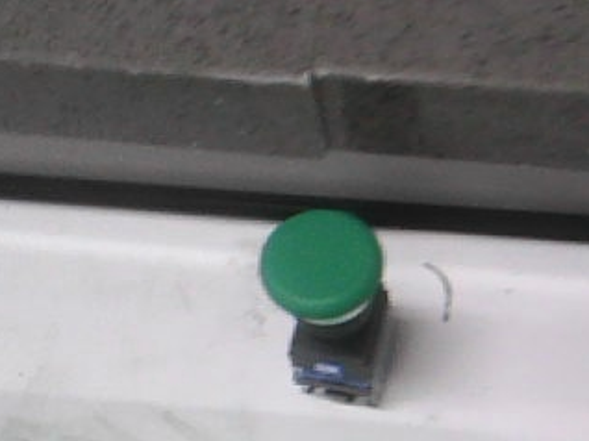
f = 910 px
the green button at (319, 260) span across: 0.037 m
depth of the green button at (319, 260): 0.275 m
